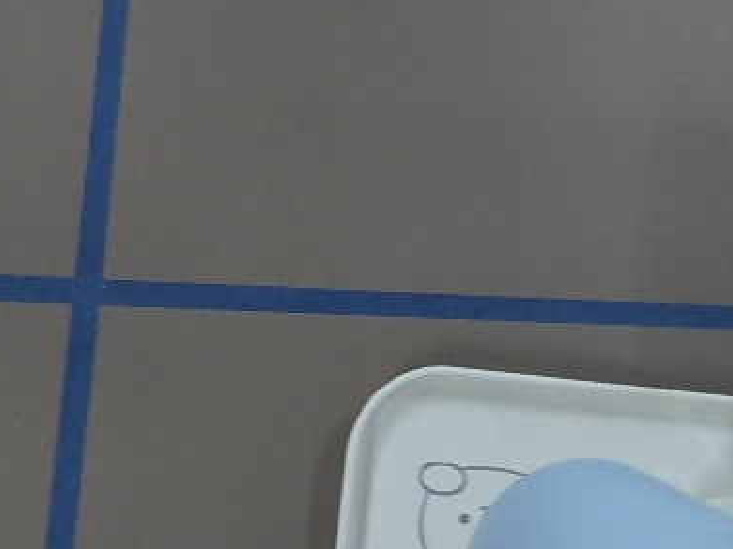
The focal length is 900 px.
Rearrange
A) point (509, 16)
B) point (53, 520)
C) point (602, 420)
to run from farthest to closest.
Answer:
point (509, 16) → point (602, 420) → point (53, 520)

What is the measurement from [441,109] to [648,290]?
0.12 meters

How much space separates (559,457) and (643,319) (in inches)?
2.74

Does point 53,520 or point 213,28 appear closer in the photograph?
point 53,520

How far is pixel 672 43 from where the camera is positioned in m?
0.41

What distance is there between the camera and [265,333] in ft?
1.21

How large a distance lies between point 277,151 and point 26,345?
12.6 centimetres

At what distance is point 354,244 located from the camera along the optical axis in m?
0.38

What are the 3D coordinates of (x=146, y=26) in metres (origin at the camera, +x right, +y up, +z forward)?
(-0.094, 0.106, 0.386)

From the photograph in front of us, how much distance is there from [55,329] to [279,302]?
0.287 ft

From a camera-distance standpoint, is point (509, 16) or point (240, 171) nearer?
point (240, 171)

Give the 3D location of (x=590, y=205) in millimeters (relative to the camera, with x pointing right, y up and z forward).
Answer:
(100, 31, 395)

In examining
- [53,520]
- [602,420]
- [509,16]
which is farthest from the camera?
[509,16]

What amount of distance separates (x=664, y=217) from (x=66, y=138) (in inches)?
10.10

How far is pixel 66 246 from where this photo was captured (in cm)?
36.5

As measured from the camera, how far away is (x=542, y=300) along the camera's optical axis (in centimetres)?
38.6

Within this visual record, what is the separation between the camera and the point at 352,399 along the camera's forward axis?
14.54 inches

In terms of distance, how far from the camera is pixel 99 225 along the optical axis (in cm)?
36.8

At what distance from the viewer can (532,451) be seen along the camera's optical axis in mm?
374

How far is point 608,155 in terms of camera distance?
400 mm

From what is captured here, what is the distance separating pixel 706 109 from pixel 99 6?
0.27 metres

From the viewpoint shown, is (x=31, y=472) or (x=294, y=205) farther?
(x=294, y=205)

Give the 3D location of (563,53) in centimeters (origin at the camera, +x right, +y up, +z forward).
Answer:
(9.1, 10.2, 40.9)
